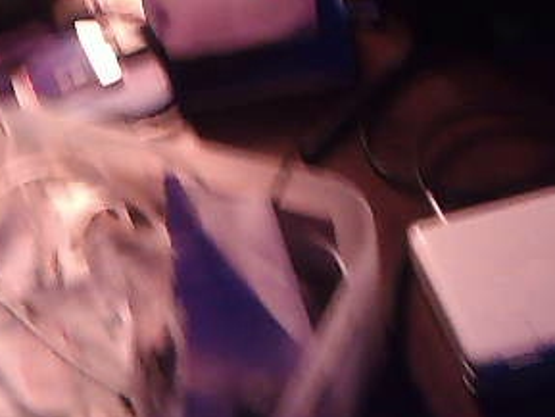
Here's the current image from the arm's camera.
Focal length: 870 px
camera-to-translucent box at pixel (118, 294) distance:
362 mm.
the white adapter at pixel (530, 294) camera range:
395 mm.
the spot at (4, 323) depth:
365 mm.
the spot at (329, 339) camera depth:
335 mm.
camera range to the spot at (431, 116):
515 mm.
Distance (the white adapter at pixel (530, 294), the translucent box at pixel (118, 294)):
176 mm.
